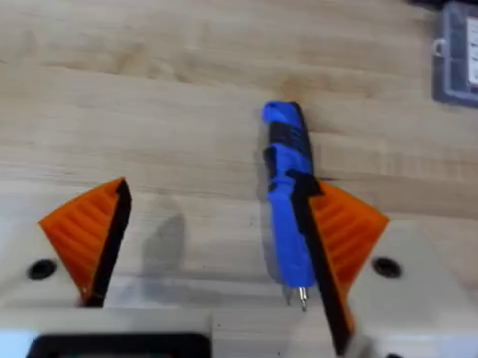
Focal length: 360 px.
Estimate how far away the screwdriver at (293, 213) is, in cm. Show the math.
True span ≈ 23.2 cm
Edges: (282, 101), (304, 310)
Span in the image = √((304 − 282)² + (310 − 101)²) = 210 px
Distance = focal length × true span / span in the image = 360 × 23.2 / 210 = 39.8 cm
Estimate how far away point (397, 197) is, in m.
0.439
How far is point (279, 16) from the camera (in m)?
0.494
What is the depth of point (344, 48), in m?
0.491
